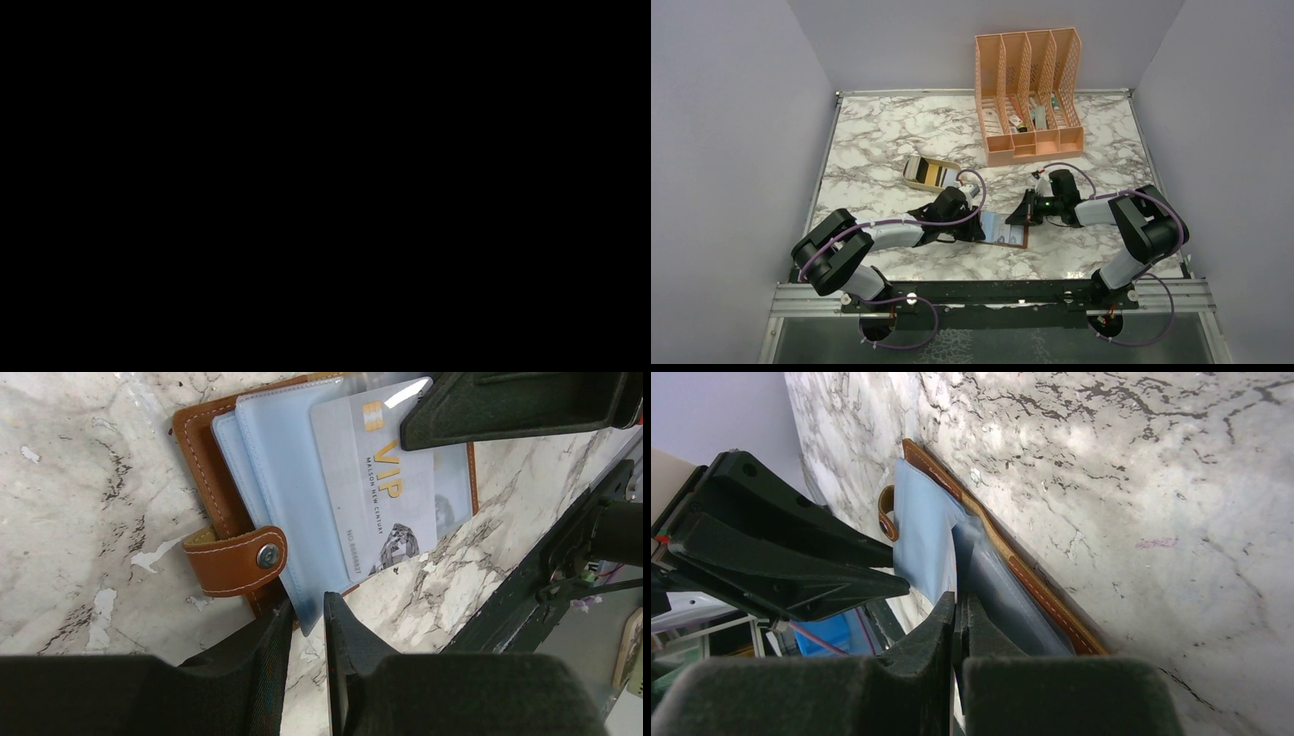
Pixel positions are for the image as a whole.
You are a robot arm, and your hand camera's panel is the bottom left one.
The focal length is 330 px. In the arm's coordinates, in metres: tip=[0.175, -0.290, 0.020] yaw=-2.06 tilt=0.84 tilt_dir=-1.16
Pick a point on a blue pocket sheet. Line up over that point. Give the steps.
Blue pocket sheet: pixel (309, 607)
Spot straight below the gripper: (308, 599)
Error right in the picture ≈ -0.001 m
Error up in the picture ≈ -0.003 m
Picture right, in the arm's axes = (cos(yaw), sin(yaw)) = (cos(-2.06), sin(-2.06)) = (-0.470, -0.883)
Picture up, in the arm's axes = (-sin(yaw), cos(yaw)) = (0.883, -0.470)
Move = error right × picture right + error up × picture up = -0.001 × (-0.470, -0.883) + (-0.003) × (0.883, -0.470) = (-0.002, 0.002) m
Goal = tip + move = (0.175, -0.290) + (-0.002, 0.002) = (0.173, -0.288) m
Length of the move = √((-0.002)² + 0.002²) = 0.003 m
Lined up before moving (within 0.02 m)? 0.003 < 0.02, so yes
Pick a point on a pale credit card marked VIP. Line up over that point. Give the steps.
Pale credit card marked VIP: pixel (379, 501)
Spot straight below the gripper: (308, 599)
Error right in the picture ≈ 0.037 m
Error up in the picture ≈ 0.043 m
Picture right, in the arm's axes = (cos(yaw), sin(yaw)) = (cos(-2.06), sin(-2.06)) = (-0.470, -0.883)
Picture up, in the arm's axes = (-sin(yaw), cos(yaw)) = (0.883, -0.470)
Move = error right × picture right + error up × picture up = 0.037 × (-0.470, -0.883) + 0.043 × (0.883, -0.470) = (0.021, -0.053) m
Goal = tip + move = (0.175, -0.290) + (0.021, -0.053) = (0.196, -0.343) m
Length of the move = √(0.021² + (-0.053)²) = 0.057 m
Lined up before moving (within 0.02 m)? 0.057 ≥ 0.02, so no
